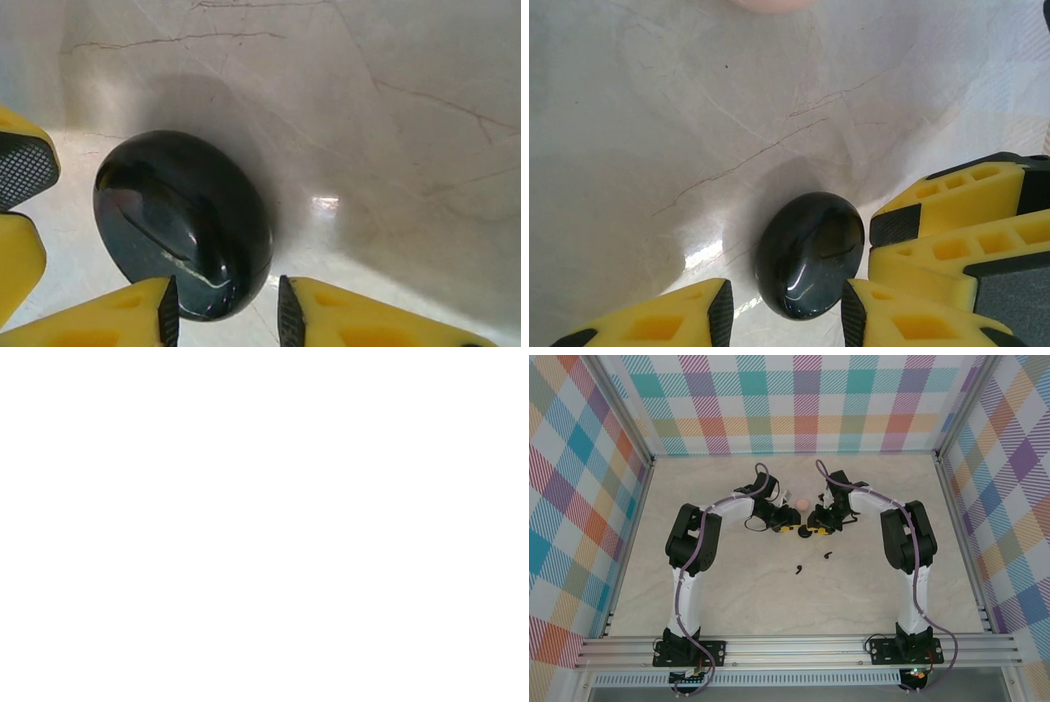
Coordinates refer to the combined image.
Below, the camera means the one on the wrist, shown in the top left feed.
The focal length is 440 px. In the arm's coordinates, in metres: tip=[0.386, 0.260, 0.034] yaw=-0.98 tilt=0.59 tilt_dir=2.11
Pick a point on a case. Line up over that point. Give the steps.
Case: at (180, 216)
Where the gripper would land: (233, 293)
Gap right in the image ≈ -0.012 m
Gap up in the image ≈ 0.016 m
Image right, in the arm's axes = (cos(yaw), sin(yaw)) = (cos(-0.98), sin(-0.98)) = (0.557, -0.830)
Image up, in the arm's axes = (-sin(yaw), cos(yaw)) = (0.830, 0.557)
Move = gap right × image right + gap up × image up = -0.012 × (0.557, -0.830) + 0.016 × (0.830, 0.557) = (0.007, 0.019) m
Target = tip + move = (0.386, 0.260) + (0.007, 0.019) = (0.393, 0.279) m
Distance to move = √(0.007² + 0.019²) = 0.02025 m
Lined up before moving (within 0.02 m)? 0.02025 ≥ 0.02, so no
